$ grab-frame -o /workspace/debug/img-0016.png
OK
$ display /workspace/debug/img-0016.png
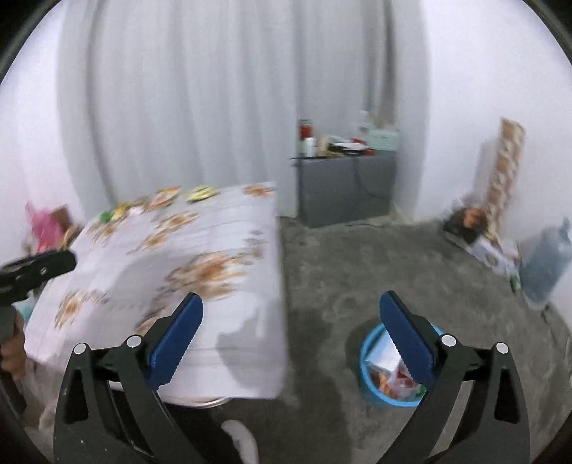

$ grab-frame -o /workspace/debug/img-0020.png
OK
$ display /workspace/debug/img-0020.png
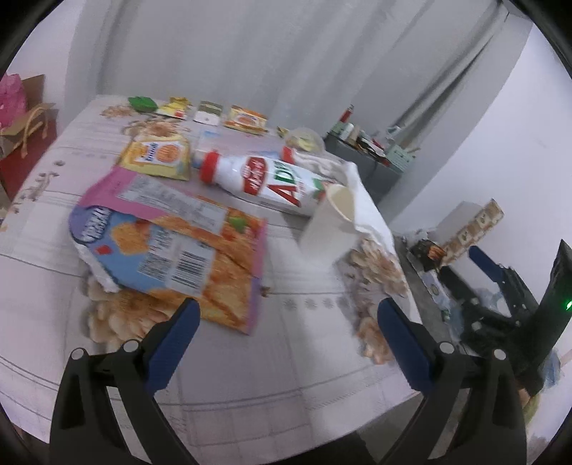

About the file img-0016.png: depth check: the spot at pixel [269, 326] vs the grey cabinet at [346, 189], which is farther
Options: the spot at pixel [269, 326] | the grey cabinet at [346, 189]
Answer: the grey cabinet at [346, 189]
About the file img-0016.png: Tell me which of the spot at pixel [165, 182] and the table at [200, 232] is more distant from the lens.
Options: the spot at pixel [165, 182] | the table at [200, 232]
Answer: the spot at pixel [165, 182]
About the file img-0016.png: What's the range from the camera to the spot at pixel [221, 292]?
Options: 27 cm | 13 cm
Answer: 27 cm
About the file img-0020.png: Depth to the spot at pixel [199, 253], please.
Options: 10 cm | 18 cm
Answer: 18 cm
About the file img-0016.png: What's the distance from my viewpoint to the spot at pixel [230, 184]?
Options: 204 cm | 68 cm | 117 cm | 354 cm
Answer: 117 cm
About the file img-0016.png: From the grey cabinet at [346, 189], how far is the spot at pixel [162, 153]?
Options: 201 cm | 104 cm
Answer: 104 cm
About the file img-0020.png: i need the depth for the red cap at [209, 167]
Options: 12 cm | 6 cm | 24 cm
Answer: 24 cm
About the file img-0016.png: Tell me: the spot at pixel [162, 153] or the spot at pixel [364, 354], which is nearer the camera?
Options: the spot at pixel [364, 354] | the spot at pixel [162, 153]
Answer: the spot at pixel [364, 354]
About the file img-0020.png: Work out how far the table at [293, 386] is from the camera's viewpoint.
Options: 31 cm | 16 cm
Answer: 16 cm
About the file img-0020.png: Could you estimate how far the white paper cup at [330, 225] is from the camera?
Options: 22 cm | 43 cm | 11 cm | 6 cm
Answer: 22 cm
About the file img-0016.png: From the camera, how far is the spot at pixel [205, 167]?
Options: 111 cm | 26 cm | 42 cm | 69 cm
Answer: 111 cm
